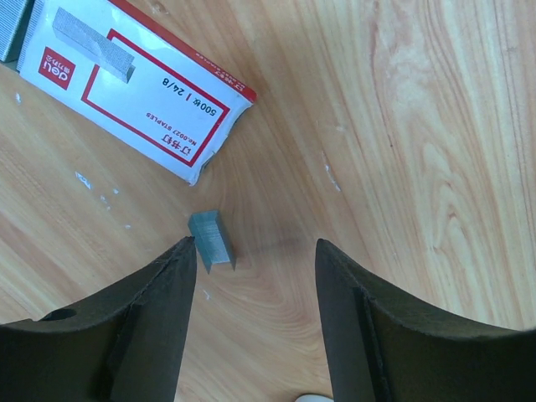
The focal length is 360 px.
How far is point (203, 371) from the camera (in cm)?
21.7
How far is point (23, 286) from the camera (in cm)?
18.9
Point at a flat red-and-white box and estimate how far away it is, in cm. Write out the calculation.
Location: (149, 100)
Edge pixels: (98, 125), (161, 26)
Apparent size = sqrt((161 - 98)^2 + (125 - 26)^2) = 117 px
Physical size: about 3.9 cm
Depth = focal length * physical size / apparent size = 360 * 3.9 / 117 = 12.0 cm
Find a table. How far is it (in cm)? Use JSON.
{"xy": [442, 167], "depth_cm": 13.6}
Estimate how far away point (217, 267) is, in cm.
17.2
